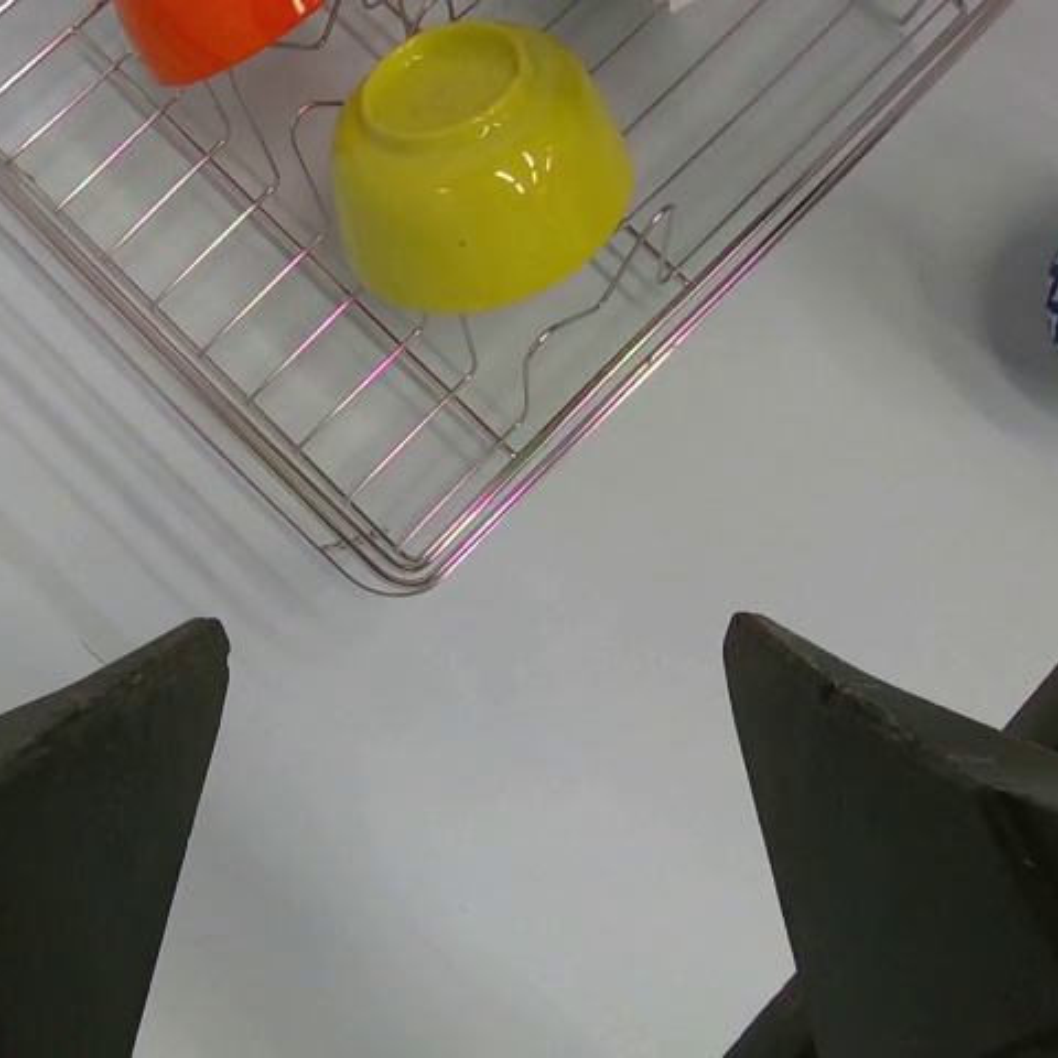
Find the true width of the glossy yellow bowl. Answer in cm. Tell me briefly.
Somewhere near 10.2 cm.
Estimate depth: the glossy yellow bowl. Answer in cm. Tell me briefly.
The depth is 27.7 cm.
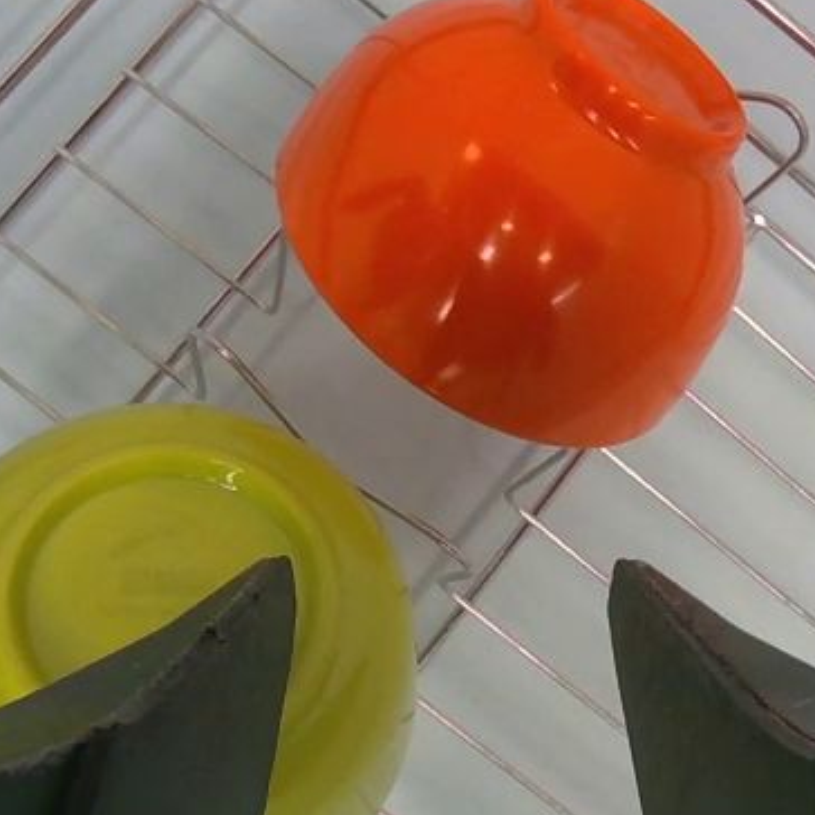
Find the true width of the orange bowl @ <507, 209>. Answer in cm. Tell me briefly.
Somewhere near 9.9 cm.
Estimate depth: the orange bowl @ <507, 209>. Answer in cm. Tell me briefly.
The depth is 16.3 cm.
